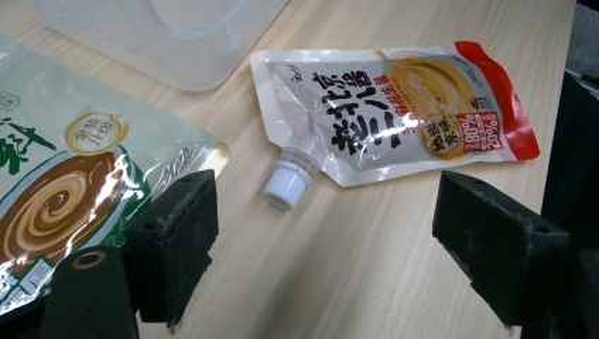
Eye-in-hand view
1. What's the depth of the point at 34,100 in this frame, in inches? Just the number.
6.4
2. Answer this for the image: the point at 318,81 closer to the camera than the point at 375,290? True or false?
false
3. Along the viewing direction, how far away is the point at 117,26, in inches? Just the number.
5.6
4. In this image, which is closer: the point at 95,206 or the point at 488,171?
point at 95,206
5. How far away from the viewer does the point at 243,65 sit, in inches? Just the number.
7.6
